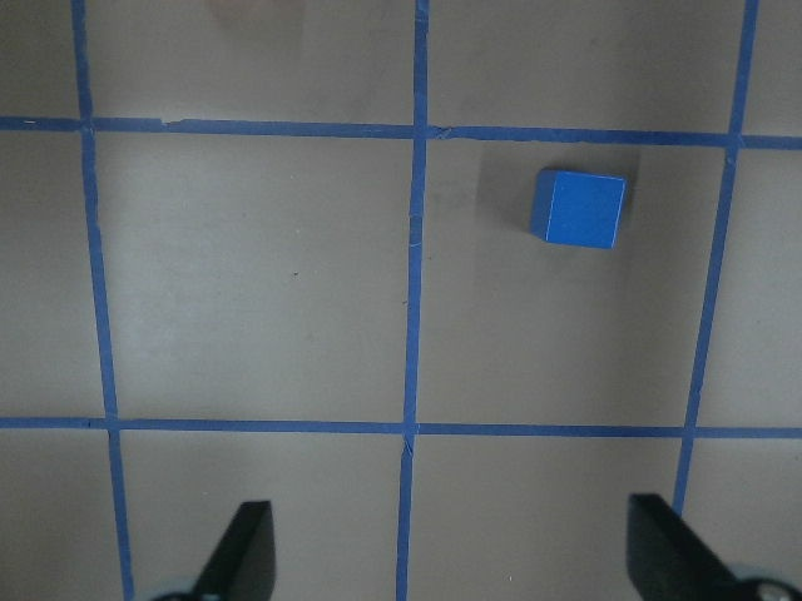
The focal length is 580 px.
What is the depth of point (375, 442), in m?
0.494
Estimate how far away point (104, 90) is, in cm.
42.4
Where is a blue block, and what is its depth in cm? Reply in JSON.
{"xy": [578, 205], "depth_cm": 40.1}
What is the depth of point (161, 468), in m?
0.495
